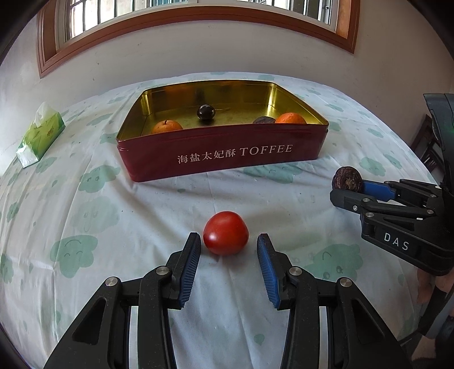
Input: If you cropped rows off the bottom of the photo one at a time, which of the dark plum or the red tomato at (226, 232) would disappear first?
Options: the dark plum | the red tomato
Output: the red tomato
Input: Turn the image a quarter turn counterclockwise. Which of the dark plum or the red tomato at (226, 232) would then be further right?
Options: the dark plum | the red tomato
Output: the red tomato
